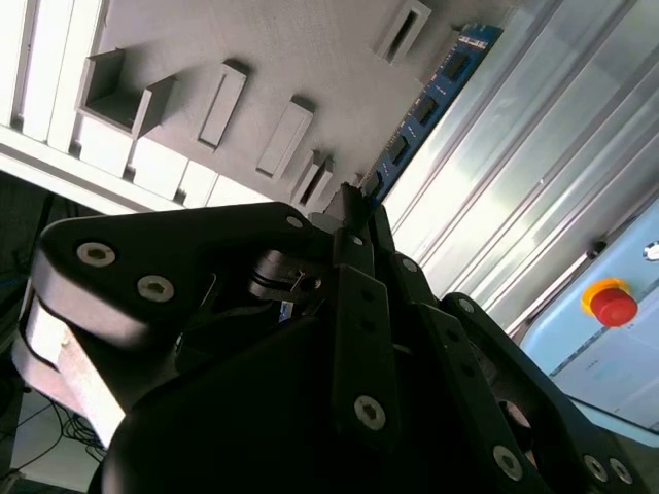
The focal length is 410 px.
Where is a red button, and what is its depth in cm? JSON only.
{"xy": [614, 308], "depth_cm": 30.2}
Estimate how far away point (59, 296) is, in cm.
7.1
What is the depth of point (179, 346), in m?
0.079
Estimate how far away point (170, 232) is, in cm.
8.9
